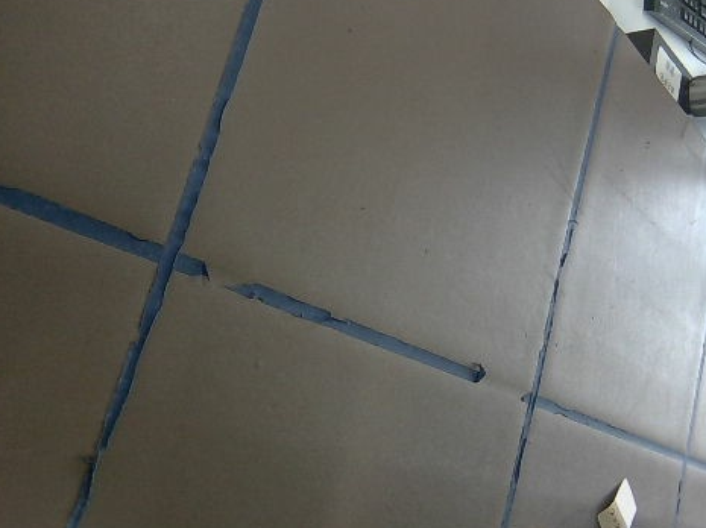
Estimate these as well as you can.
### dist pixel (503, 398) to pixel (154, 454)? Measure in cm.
32.9 centimetres

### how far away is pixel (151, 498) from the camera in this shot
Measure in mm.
384 millimetres

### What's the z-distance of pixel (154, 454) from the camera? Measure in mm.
384 millimetres

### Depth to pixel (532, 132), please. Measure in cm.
61.8 centimetres

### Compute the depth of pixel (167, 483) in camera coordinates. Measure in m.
0.391 metres

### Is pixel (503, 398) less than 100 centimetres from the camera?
Yes

